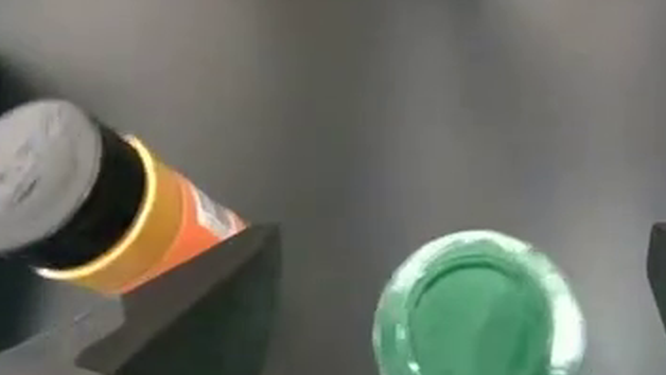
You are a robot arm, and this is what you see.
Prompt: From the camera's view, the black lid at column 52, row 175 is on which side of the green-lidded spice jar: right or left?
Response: left

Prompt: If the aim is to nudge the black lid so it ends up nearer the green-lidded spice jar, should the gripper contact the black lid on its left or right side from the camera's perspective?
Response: left

